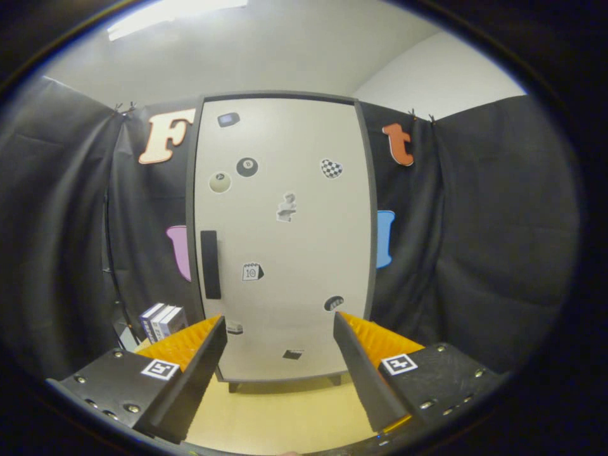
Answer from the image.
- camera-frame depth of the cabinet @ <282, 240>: 38.9 centimeters.
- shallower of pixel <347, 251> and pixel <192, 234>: Pixel <192, 234>.
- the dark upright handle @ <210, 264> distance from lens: 34.8 centimeters.
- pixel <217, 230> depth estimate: 36.4 centimeters.
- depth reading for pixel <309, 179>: 39.4 centimeters.
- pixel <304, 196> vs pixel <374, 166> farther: Pixel <374, 166>.
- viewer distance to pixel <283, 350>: 40.7 centimeters.
